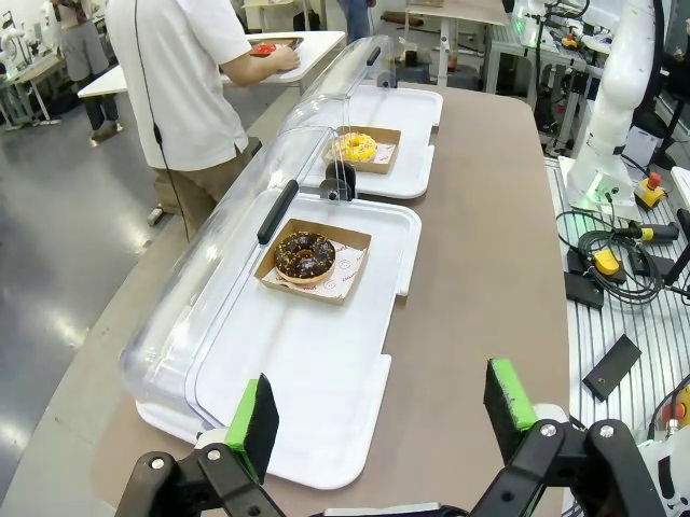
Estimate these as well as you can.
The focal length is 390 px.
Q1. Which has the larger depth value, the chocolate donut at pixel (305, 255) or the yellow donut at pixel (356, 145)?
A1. The yellow donut

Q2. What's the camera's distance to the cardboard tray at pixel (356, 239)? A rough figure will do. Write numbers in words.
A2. Twenty-four inches

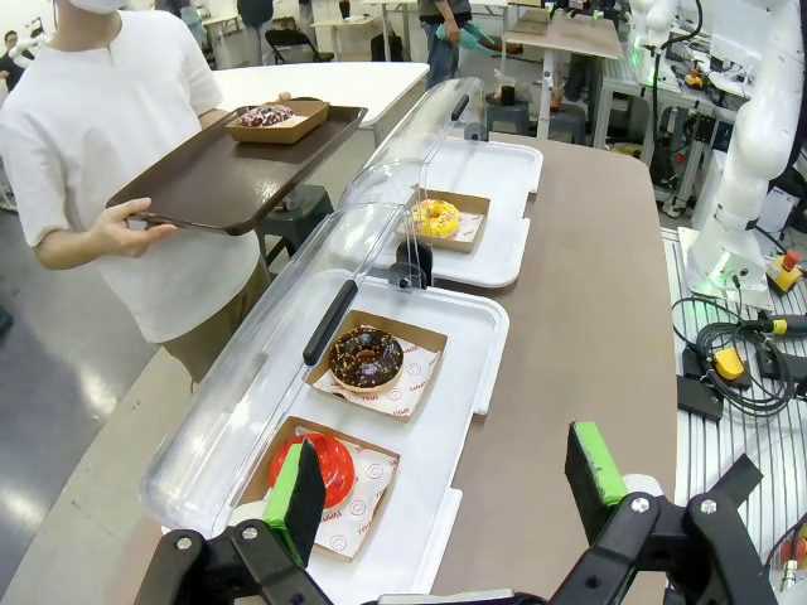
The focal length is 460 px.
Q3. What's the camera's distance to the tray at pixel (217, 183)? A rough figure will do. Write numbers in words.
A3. Twenty-four inches

